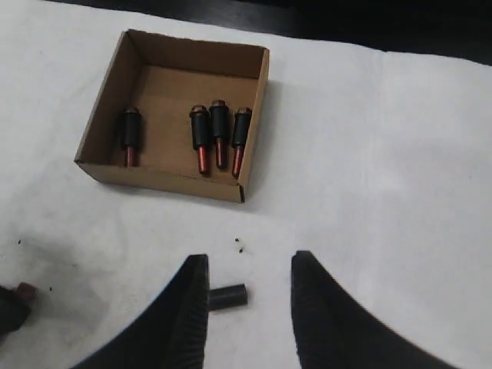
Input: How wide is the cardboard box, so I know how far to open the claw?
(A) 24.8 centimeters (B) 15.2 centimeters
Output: B
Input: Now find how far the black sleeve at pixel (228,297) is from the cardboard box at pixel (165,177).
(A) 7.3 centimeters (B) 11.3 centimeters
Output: B
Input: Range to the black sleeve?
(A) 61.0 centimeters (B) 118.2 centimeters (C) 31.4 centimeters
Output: C
